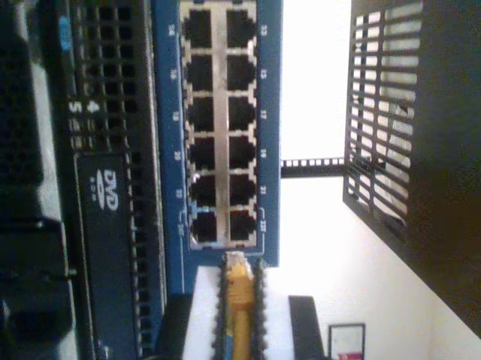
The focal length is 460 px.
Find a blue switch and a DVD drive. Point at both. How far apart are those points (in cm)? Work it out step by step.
Blue switch: at (271, 113), depth: about 16.4 cm
DVD drive: at (105, 195), depth: about 15.4 cm
Offset across the image: about 6.3 cm
Depth offset = 16.4 - 15.4 = 1.0 cm
Distance = sqrt(offset across the image^2 + depth offset^2) = sqrt(6.3^2 + 1.0^2) = 6.4 cm
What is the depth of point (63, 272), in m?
0.159
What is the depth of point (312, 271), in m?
2.951
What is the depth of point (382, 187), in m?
0.474
